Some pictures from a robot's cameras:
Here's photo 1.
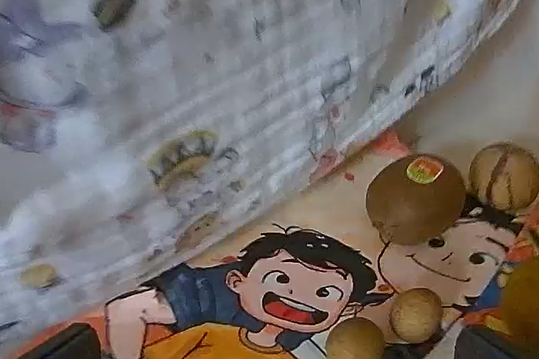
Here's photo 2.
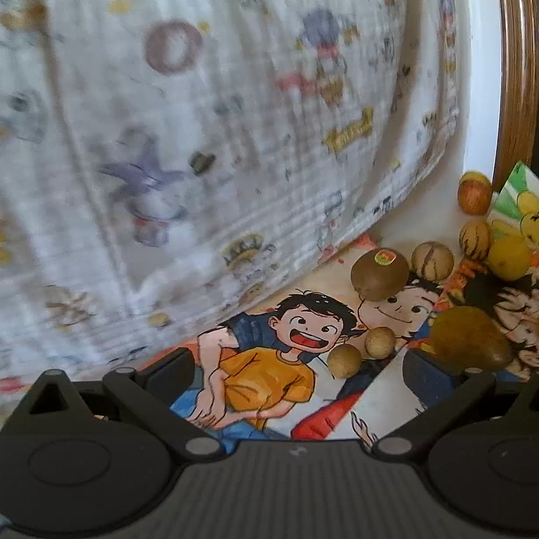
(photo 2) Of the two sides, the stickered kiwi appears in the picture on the right.
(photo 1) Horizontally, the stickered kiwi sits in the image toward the right.
